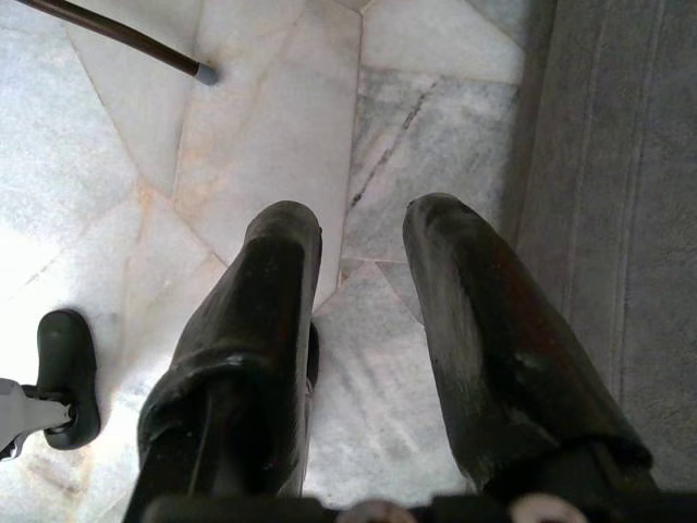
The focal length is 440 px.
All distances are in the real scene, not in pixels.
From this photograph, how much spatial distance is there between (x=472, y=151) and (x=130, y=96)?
52.5cm

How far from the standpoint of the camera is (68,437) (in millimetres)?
612

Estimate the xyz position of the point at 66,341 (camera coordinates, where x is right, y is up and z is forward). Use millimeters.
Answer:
(-393, -119, 619)

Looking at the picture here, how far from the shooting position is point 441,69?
68.9 centimetres

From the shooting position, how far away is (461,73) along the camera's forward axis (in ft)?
2.267

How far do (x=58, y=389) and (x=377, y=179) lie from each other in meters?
0.540

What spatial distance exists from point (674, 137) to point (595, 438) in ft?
0.964

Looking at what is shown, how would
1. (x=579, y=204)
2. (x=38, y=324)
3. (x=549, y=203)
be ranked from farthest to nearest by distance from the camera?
(x=38, y=324), (x=549, y=203), (x=579, y=204)

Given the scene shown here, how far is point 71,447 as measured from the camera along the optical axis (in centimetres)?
62.0

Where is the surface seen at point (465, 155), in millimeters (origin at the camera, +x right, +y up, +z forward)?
(185, 158, 688)

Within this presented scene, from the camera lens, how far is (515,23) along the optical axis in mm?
698

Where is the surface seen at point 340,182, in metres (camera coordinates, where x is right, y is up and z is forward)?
(-0.010, 0.113, 0.675)

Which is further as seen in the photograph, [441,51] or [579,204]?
[441,51]

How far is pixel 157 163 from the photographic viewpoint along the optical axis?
65.8 cm

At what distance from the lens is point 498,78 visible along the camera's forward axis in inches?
27.35

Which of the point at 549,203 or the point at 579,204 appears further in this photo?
the point at 549,203

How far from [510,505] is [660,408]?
28.8cm

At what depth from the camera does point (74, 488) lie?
650mm

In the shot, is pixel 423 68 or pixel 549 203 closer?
pixel 549 203

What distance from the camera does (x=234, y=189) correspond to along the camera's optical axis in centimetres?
66.4

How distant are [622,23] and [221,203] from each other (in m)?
0.525

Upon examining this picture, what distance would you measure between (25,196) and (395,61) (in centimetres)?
59.1

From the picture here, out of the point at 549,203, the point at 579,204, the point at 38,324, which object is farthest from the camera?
the point at 38,324
